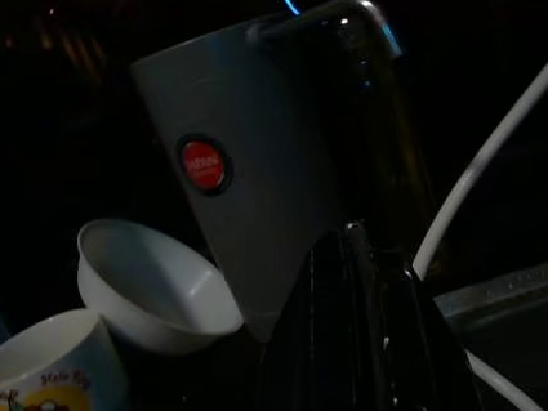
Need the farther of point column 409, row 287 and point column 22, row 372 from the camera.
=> point column 22, row 372
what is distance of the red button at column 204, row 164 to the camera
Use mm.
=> 360 millimetres
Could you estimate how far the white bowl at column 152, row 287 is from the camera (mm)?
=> 481 millimetres
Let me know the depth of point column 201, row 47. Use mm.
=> 332 millimetres
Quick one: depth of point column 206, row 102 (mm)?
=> 343 millimetres
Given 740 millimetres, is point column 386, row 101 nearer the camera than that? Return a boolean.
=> true
